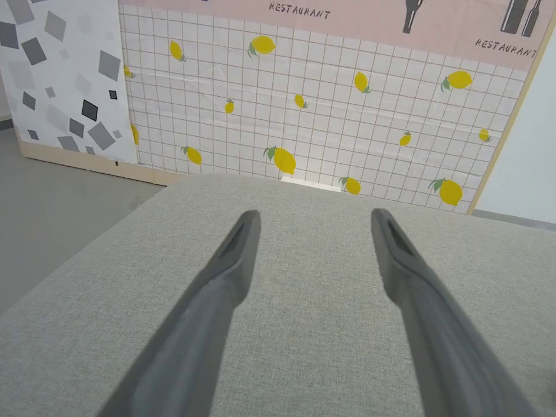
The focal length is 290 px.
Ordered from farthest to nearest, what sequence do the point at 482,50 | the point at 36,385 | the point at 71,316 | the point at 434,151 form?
1. the point at 434,151
2. the point at 482,50
3. the point at 71,316
4. the point at 36,385

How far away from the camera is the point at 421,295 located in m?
0.07

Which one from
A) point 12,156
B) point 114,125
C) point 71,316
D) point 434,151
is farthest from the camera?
point 12,156

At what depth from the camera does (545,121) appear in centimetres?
88.9

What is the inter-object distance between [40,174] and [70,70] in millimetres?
477

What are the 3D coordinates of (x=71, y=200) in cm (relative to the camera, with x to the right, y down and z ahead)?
(-76.5, -3.0, 109.7)

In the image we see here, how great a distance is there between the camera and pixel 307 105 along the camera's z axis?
899mm

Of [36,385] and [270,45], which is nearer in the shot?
[36,385]

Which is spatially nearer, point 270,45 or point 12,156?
point 270,45

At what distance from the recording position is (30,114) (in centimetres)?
118.8

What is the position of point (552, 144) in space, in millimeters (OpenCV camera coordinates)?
(1016, -236, 917)

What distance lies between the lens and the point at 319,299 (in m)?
0.27

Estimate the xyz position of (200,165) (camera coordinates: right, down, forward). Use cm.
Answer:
(-29.6, -16.7, 110.4)

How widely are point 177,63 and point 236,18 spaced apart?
0.807ft

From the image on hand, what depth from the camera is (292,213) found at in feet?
1.31

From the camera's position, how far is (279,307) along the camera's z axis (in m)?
0.26

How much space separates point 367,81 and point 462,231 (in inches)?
23.63

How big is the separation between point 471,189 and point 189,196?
922mm

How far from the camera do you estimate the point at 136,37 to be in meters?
0.92

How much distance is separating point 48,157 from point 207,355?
158.6cm

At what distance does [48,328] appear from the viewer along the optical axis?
0.24 meters

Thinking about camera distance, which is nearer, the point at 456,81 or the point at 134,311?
the point at 134,311

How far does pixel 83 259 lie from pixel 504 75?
1.05m
